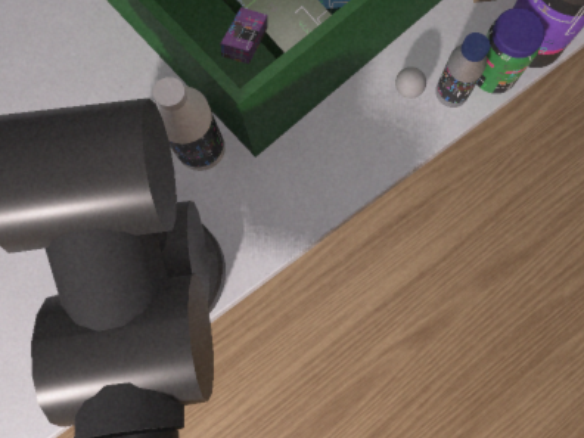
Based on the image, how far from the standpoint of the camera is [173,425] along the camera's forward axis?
0.512 metres

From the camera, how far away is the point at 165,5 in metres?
0.817

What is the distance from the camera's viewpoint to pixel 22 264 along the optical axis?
757mm

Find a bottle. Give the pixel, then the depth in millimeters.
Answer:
(189, 124), 644 millimeters

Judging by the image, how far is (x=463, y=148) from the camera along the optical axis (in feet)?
4.593

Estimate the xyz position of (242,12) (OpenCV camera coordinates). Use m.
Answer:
(-0.053, -0.233, 0.693)

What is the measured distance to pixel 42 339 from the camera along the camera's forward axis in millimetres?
507

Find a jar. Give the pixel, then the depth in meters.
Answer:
(511,49), 0.666 meters

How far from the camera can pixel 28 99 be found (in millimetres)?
799

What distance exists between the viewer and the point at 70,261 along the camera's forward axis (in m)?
0.495

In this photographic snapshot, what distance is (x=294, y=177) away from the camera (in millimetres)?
764
